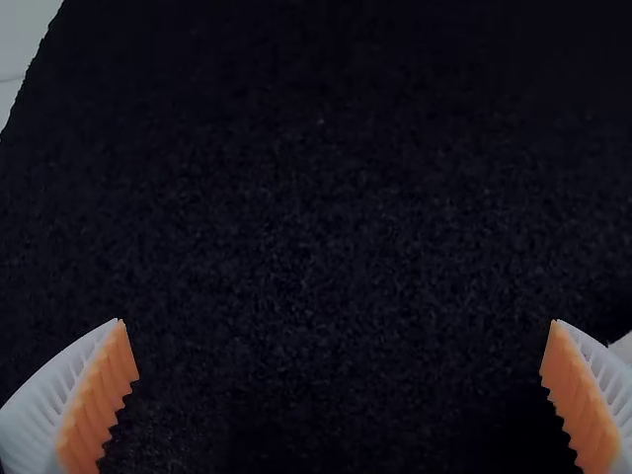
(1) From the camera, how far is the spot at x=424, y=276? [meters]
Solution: 0.185 m.
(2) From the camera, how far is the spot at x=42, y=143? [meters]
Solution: 0.201 m.
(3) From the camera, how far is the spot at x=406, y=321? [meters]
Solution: 0.179 m.
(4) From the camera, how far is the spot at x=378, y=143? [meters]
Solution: 0.205 m.
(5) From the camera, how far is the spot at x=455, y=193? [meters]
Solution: 0.198 m.
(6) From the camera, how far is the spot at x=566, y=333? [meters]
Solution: 0.096 m.
